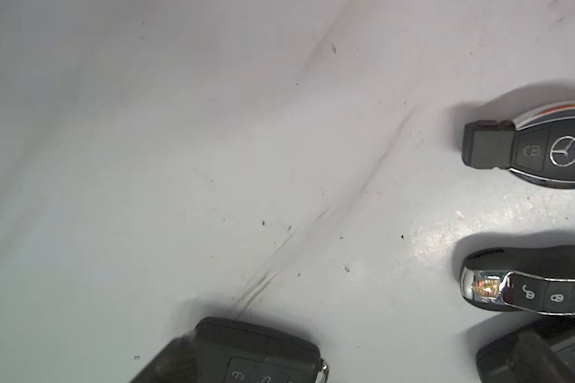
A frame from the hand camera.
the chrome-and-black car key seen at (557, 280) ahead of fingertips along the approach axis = 6.4cm.
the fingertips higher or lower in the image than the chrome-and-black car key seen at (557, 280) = Lower.
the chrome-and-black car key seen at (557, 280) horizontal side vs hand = Right.
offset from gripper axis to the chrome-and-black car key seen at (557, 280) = Right by 9.6cm; down by 4.5cm.
